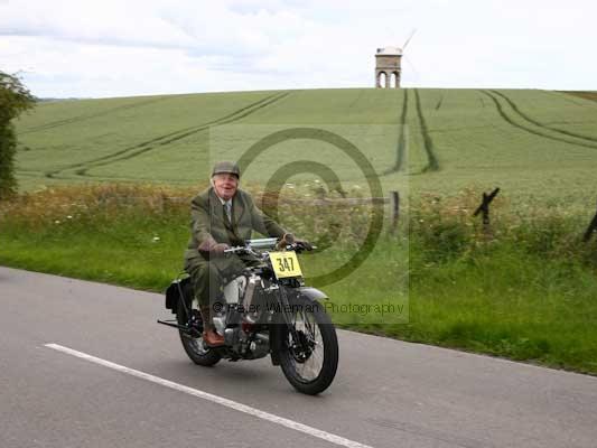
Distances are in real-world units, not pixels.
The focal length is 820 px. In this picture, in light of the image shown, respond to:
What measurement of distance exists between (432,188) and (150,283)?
13.2 metres

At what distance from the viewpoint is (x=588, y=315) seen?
30.8 ft

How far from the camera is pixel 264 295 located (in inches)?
274

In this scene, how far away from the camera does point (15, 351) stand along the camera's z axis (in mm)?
8484

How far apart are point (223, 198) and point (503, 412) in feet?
10.0

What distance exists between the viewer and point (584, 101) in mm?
50774

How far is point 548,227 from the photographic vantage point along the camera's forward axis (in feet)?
41.8

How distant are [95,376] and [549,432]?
3957 millimetres

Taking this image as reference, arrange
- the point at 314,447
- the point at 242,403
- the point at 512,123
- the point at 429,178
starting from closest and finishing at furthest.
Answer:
the point at 314,447
the point at 242,403
the point at 429,178
the point at 512,123

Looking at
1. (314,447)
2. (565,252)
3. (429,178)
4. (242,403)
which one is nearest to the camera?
(314,447)

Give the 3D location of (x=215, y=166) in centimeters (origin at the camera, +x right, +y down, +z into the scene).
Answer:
(-73, -51, 728)

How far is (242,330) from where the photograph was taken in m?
7.21

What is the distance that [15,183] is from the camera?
2529 cm

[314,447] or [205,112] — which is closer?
[314,447]

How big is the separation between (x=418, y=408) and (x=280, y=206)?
10.9m

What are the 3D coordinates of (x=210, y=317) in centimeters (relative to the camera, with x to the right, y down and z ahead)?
(-81, 86, 756)

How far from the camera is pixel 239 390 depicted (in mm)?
6941

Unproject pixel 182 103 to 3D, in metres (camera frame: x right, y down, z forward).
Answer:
(-8.55, -8.84, 60.40)

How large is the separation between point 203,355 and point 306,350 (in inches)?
59.4

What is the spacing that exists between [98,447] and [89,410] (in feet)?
3.07

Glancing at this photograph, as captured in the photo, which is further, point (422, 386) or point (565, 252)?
point (565, 252)

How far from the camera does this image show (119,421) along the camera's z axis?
19.7 ft

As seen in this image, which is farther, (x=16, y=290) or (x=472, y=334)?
(x=16, y=290)
